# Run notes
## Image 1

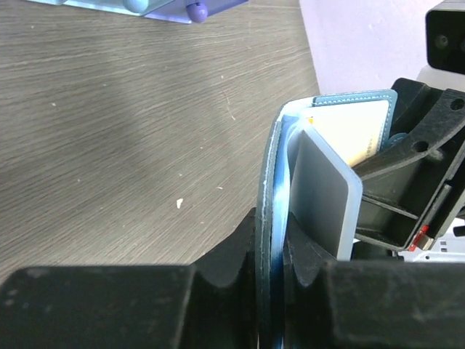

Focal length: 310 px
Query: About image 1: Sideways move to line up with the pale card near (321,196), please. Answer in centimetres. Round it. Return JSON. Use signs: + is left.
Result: {"left_cm": -2}
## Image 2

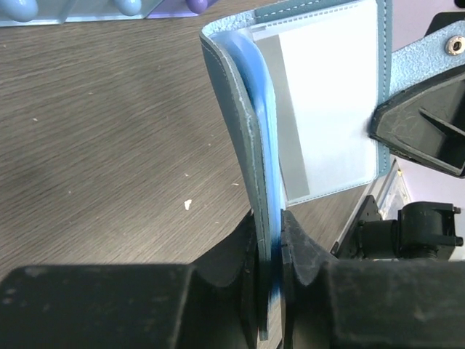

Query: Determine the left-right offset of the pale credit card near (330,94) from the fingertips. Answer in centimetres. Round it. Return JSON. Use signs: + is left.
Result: {"left_cm": -3}
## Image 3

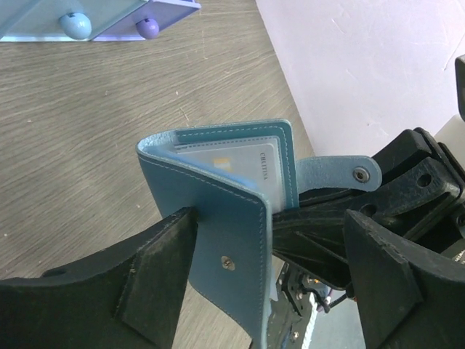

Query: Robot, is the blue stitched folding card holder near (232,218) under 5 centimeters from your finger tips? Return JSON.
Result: {"result": true}
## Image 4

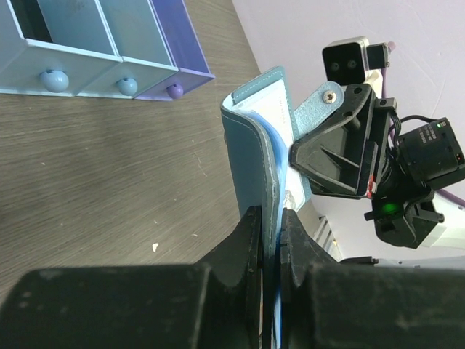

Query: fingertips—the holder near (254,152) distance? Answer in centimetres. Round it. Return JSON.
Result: {"result_cm": 3}
